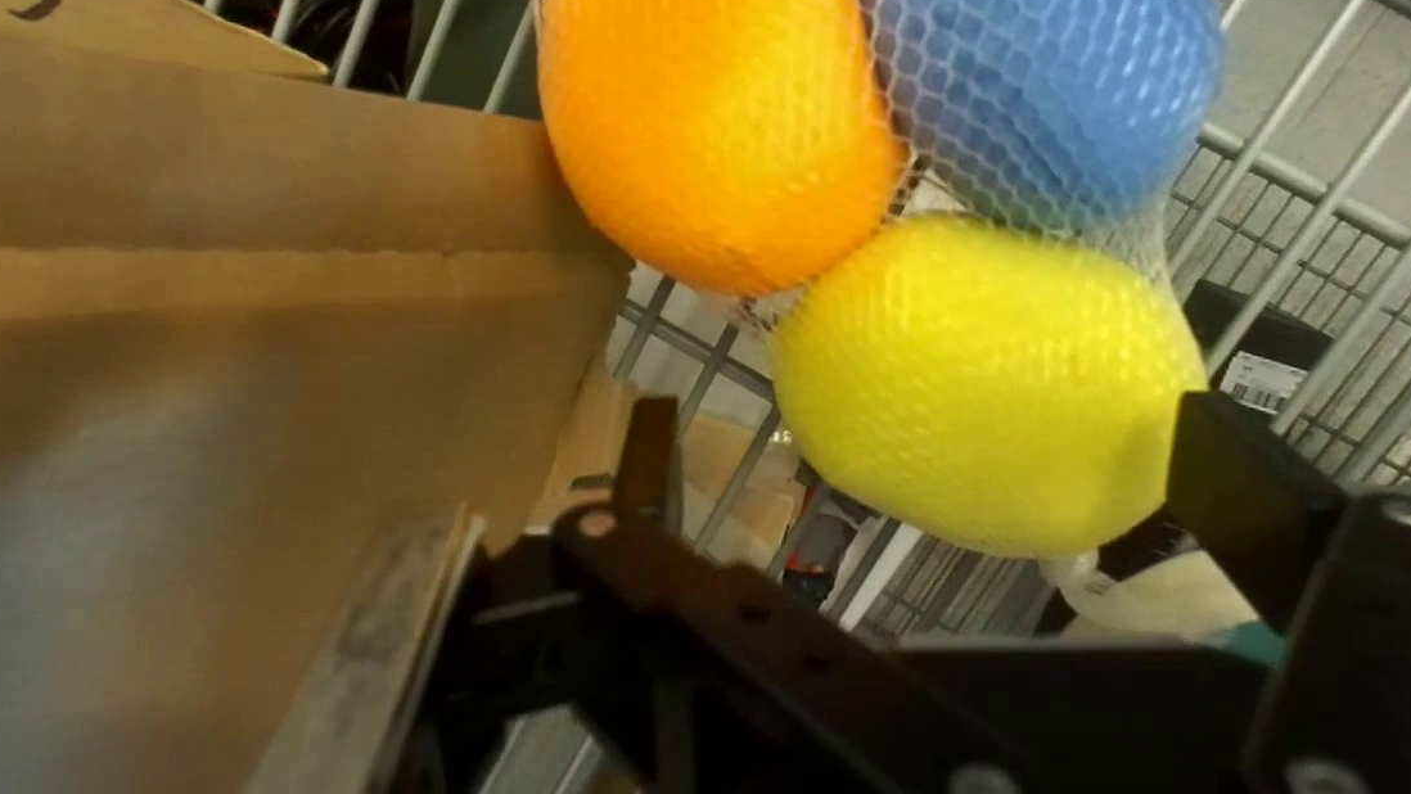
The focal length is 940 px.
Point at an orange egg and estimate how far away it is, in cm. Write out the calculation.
Position in the image: (730, 153)
Edge pixels: (546, 122), (866, 40)
Apparent span = √((866 − 546)² + (122 − 40)²) = 330 px
True span ≈ 6.3 cm
Depth = focal length × true span ÷ apparent span = 940 × 6.3 ÷ 330 = 17.9 cm
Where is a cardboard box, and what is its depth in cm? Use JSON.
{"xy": [284, 278], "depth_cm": 15.3}
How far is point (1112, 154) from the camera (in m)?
0.16
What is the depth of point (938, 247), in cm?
17.4
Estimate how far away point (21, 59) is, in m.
0.11
